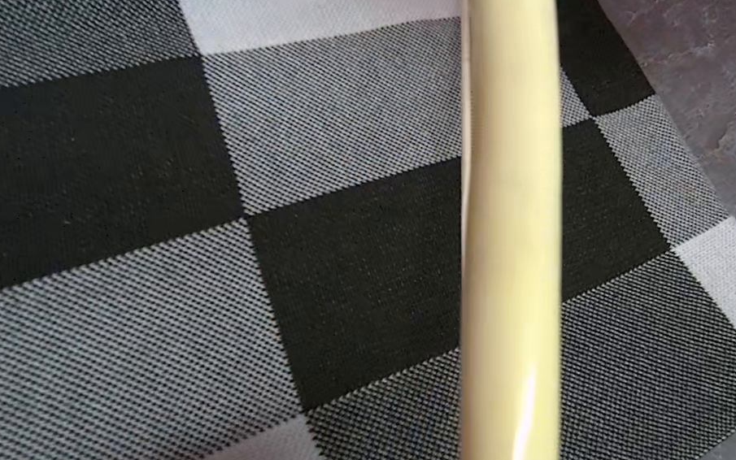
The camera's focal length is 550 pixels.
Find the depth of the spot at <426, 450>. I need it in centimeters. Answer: 18.9
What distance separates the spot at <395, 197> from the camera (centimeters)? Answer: 23.3
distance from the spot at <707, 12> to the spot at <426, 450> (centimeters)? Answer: 31.5
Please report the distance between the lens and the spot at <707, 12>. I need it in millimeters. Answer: 320
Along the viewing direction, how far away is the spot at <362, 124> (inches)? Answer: 9.8
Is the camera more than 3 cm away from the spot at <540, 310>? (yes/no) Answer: yes
